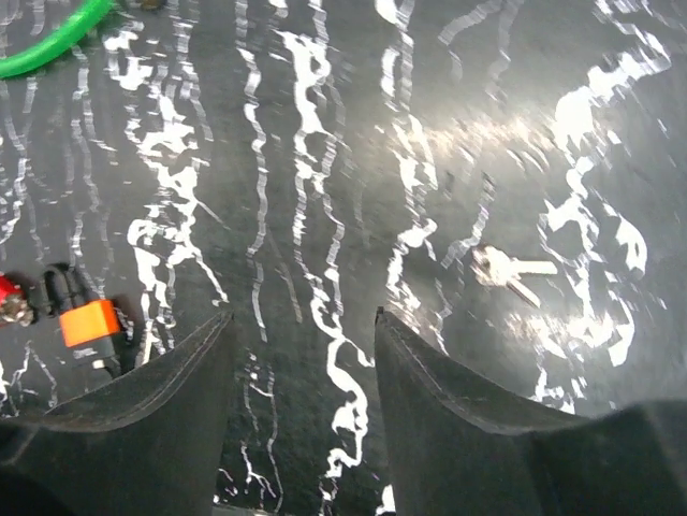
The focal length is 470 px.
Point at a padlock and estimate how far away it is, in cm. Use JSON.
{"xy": [89, 325], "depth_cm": 34.0}
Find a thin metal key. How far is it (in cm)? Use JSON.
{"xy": [500, 269], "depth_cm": 27.1}
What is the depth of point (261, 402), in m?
0.329
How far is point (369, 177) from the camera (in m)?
0.288
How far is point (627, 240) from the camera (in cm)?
25.0
